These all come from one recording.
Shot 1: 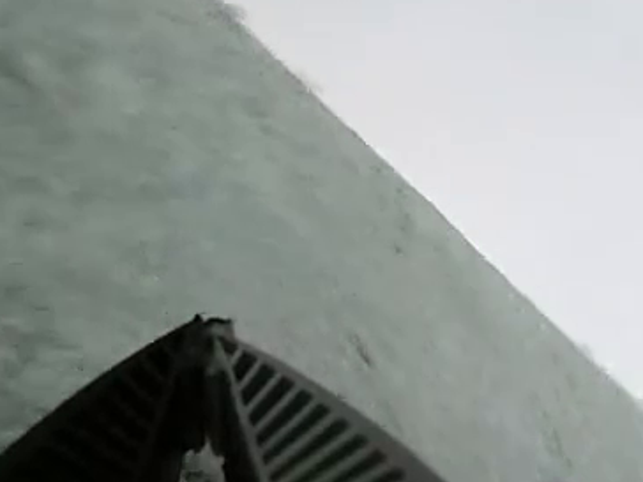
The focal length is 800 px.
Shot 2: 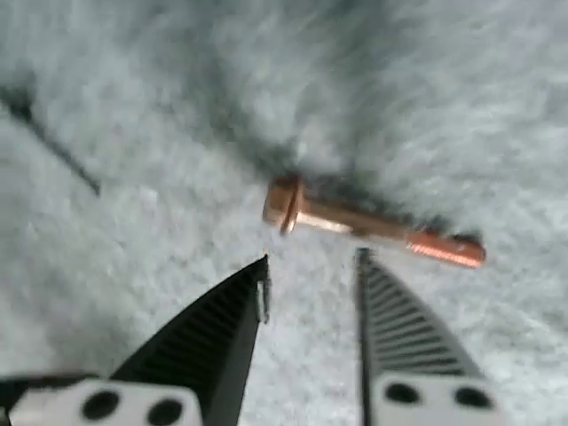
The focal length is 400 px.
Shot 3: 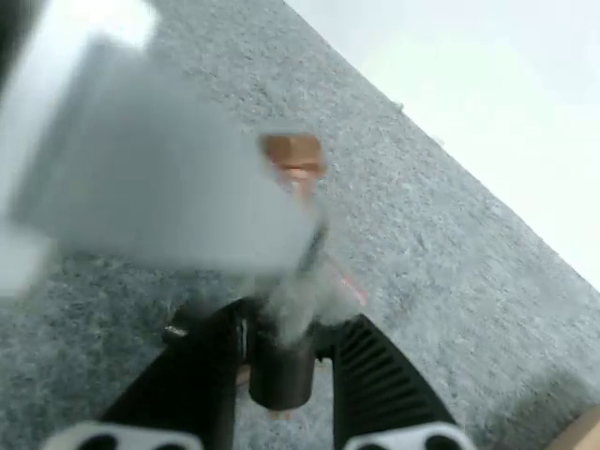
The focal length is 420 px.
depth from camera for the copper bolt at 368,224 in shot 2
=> Looks like 13.1 centimetres.
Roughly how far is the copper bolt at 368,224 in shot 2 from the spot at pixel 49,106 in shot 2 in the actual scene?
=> My estimate is 10.9 centimetres.
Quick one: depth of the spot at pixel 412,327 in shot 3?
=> Its depth is about 27.5 centimetres.
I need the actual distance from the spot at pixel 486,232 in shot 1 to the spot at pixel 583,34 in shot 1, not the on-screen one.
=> ~13.4 centimetres
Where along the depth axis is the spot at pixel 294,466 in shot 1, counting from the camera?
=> That's 9.9 centimetres.
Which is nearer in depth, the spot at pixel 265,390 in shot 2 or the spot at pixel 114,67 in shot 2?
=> The spot at pixel 114,67 in shot 2 is in front.
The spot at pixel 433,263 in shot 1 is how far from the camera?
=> It's roughly 46.0 centimetres from the lens.
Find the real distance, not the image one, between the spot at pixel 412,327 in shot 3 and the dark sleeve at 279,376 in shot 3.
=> Around 17.4 centimetres, point to point.
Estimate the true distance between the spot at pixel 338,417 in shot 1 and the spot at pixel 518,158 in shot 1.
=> Best guess: 39.8 centimetres.
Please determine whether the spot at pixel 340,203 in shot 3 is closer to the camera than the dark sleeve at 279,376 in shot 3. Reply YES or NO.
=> NO
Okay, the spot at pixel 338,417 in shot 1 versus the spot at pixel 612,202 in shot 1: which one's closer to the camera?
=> the spot at pixel 338,417 in shot 1
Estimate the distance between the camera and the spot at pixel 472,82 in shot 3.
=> Maybe 43.9 centimetres.
